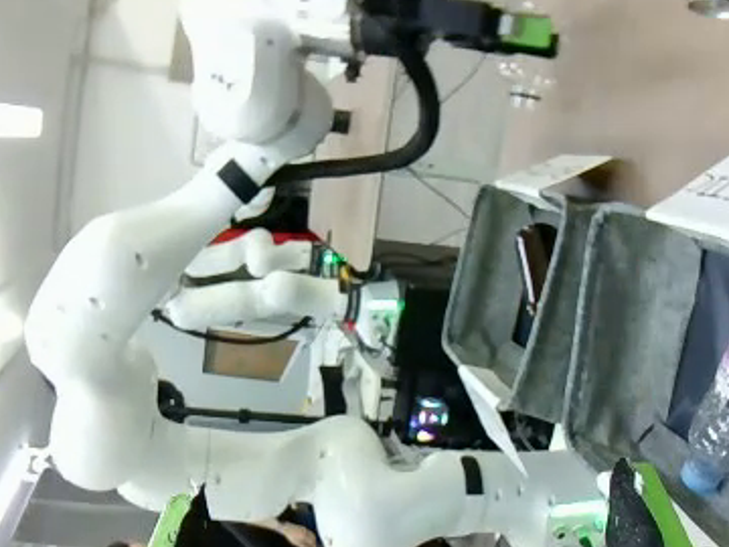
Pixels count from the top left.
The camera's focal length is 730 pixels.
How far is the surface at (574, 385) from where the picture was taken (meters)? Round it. ~0.63 m
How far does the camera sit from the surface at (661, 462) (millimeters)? ~591 mm
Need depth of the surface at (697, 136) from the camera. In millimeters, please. ~615 mm
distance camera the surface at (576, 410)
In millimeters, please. ~630 mm
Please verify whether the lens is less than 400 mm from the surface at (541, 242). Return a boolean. false
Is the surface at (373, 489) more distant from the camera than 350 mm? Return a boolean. true
